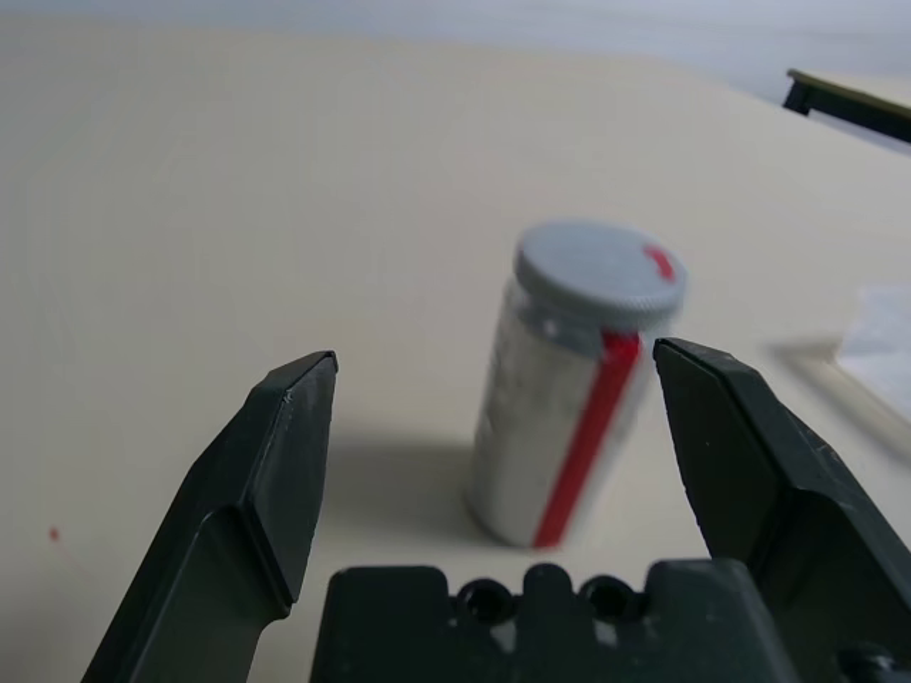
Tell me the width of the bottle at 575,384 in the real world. 4.6 centimeters
